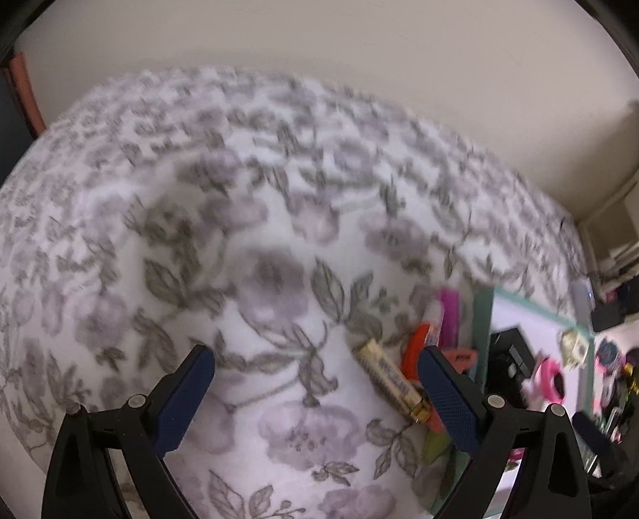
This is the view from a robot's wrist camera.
is the spot at pixel (374, 79) behind the spot at pixel (266, 261) depth-wise yes
Estimate the real-world distance between the spot at pixel (374, 79) and the spot at pixel (190, 392). Report lengths in meters. 0.482
What's farther from the viewpoint: the spot at pixel (335, 321) or the spot at pixel (419, 159)? spot at pixel (419, 159)
From where this photo was taken, how far away is the spot at pixel (190, 392) in meters? 0.081
Which of the spot at pixel (107, 325) and the spot at pixel (120, 248) is at the greater distance from the camera? spot at pixel (120, 248)
Distance between the spot at pixel (335, 321) and the spot at pixel (120, 248) please
Report lengths in meters. 0.215
